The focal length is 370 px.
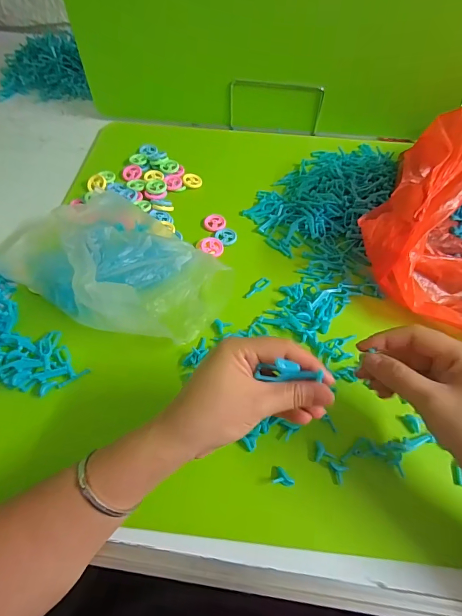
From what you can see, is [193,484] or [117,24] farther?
[117,24]

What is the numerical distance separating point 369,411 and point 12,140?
0.649 meters

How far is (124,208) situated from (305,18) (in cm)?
50.9

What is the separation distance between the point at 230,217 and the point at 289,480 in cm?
33.8

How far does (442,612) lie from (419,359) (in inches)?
7.61

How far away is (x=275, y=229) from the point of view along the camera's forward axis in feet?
1.623

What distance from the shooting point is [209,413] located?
0.857 feet

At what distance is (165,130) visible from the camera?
24.23 inches

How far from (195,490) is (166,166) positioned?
1.446 ft

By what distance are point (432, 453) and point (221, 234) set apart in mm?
339

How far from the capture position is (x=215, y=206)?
1.713 feet

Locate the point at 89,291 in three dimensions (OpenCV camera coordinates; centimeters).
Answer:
(-13.8, -1.6, 36.0)

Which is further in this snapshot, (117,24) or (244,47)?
(244,47)

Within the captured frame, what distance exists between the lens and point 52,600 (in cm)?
25.9

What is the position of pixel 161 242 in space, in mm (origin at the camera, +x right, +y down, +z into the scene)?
(-82, -77, 433)

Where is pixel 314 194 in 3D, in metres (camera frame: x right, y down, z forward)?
(0.115, -0.157, 0.509)

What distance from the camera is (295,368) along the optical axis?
10.68 inches

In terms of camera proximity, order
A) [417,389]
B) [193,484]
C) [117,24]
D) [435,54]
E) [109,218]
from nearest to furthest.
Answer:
[417,389] < [193,484] < [109,218] < [117,24] < [435,54]

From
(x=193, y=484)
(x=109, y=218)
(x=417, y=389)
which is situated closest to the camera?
(x=417, y=389)

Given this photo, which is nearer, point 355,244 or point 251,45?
point 355,244

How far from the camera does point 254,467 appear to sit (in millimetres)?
334

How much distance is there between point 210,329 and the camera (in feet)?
1.318

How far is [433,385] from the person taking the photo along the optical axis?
10.59 inches
